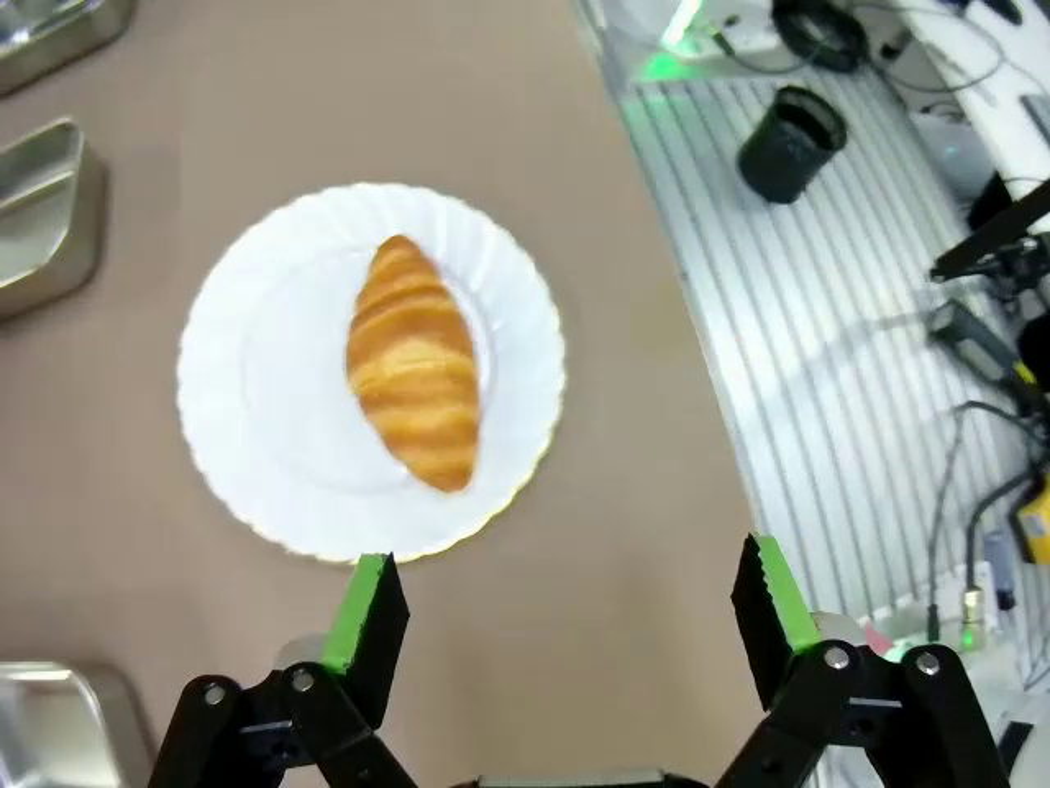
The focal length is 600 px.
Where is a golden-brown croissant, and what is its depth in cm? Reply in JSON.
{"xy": [412, 361], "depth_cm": 28.5}
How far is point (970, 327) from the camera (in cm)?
50.2
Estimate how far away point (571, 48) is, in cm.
40.7
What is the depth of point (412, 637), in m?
0.300
